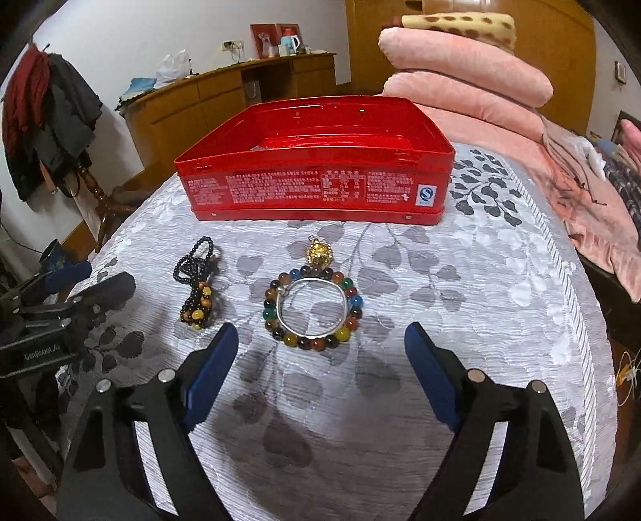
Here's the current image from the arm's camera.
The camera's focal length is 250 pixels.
Out of pixel (262, 178) and pixel (484, 156), closest to the camera is pixel (262, 178).
From where the picture was taken, pixel (157, 206) is about 26.4 centimeters away.
The image puts pixel (241, 226) at a depth of 21.9 centimeters.
Measured from the camera, the closer of pixel (236, 229) and pixel (198, 453) is pixel (198, 453).
The camera is separated from pixel (371, 178) by 17.5 centimeters.
